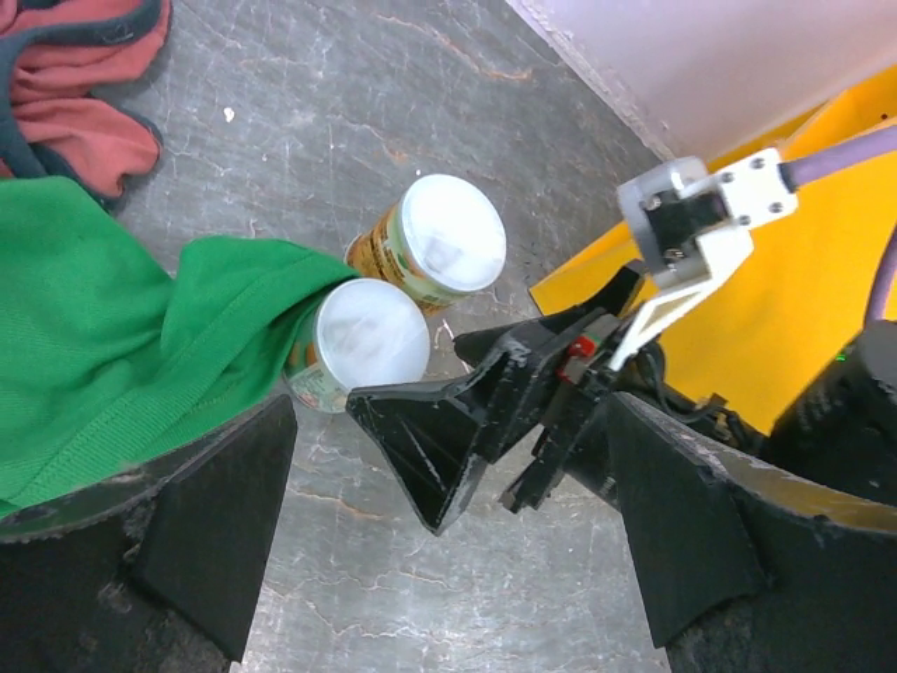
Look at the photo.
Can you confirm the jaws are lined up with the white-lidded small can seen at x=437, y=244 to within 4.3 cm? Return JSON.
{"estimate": false}
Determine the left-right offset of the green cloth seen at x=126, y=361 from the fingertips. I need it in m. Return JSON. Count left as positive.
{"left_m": 0.16}
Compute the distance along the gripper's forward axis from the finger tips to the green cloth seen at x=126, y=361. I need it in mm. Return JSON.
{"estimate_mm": 79}
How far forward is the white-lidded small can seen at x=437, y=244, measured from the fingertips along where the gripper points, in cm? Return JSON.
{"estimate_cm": 16}
